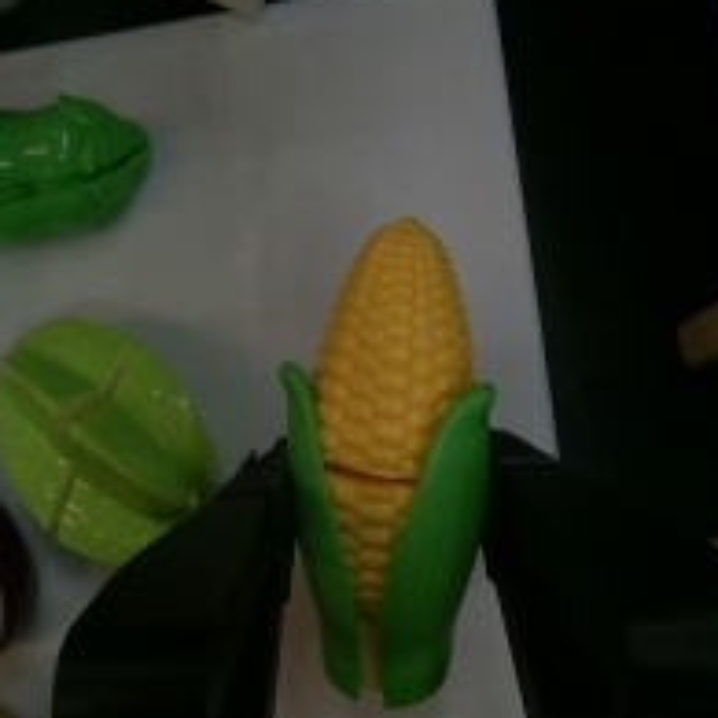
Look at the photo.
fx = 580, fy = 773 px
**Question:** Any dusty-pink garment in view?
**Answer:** No

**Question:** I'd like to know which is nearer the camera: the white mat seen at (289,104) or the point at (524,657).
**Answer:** The point at (524,657)

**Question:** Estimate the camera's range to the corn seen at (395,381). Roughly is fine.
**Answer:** 11 centimeters

